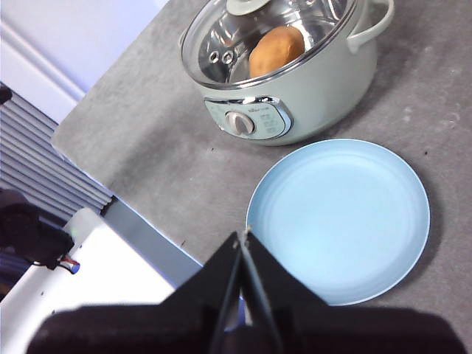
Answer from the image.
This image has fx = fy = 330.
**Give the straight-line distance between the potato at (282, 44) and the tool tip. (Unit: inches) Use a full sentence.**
From the end effector fingertips to the potato at (282, 44) it is 14.3 inches.

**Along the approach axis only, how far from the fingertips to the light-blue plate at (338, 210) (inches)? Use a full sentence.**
The fingertips would draw level with the light-blue plate at (338, 210) after a forward move of 9.2 inches.

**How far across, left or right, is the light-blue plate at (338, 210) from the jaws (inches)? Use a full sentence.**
In the left-right direction, the light-blue plate at (338, 210) is displaced from the claw by 4.5 inches to the right.

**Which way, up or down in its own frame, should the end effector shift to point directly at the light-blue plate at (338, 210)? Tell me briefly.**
Go down.

